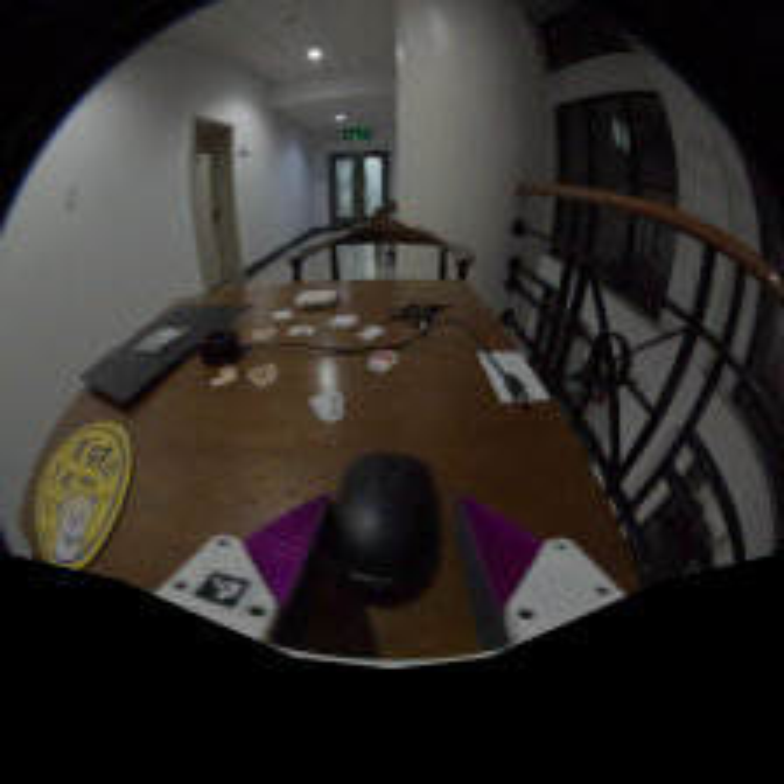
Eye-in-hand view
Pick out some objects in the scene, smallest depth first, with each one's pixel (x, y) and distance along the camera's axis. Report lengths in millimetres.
small sticker: [327, 407]; 289 mm
small sticker: [225, 376]; 334 mm
small sticker: [260, 376]; 334 mm
black power adapter: [222, 348]; 347 mm
small sticker: [383, 362]; 357 mm
white paper: [512, 362]; 358 mm
black laptop: [159, 348]; 376 mm
small sticker: [162, 337]; 407 mm
white box: [309, 299]; 493 mm
wooden chair: [376, 232]; 1150 mm

